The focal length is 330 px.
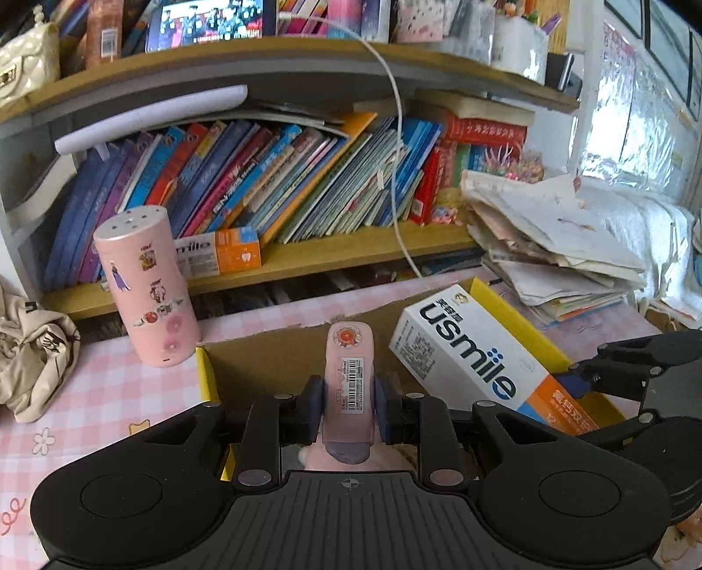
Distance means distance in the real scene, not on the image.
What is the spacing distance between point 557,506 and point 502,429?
3.2cm

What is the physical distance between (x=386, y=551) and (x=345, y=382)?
0.10 metres

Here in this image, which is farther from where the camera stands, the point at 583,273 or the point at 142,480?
the point at 583,273

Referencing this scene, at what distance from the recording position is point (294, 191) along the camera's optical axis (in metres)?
0.44

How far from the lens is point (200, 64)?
293mm

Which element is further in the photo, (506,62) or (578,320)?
(578,320)

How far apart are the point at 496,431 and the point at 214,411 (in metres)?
0.08

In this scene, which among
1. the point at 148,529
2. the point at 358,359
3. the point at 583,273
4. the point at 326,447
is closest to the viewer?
the point at 148,529

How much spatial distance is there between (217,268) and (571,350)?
1.626 feet

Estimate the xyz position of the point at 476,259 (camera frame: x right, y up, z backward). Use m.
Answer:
(0.224, 0.078, -0.559)

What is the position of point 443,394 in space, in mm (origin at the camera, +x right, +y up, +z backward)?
(54, -55, -184)

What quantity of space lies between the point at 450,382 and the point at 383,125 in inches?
16.01

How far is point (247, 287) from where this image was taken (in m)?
0.45

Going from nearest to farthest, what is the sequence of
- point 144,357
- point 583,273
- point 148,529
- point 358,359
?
point 148,529, point 358,359, point 144,357, point 583,273

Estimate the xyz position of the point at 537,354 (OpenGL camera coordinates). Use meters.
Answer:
(0.146, -0.041, -0.226)

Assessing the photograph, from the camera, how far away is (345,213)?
49.4 centimetres

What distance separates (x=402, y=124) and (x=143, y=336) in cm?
48.3

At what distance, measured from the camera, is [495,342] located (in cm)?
18.2

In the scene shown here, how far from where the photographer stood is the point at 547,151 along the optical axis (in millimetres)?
537

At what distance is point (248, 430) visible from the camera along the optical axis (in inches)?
3.07

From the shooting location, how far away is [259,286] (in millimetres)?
462

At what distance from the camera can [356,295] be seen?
453 millimetres

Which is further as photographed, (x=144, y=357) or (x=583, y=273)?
(x=583, y=273)
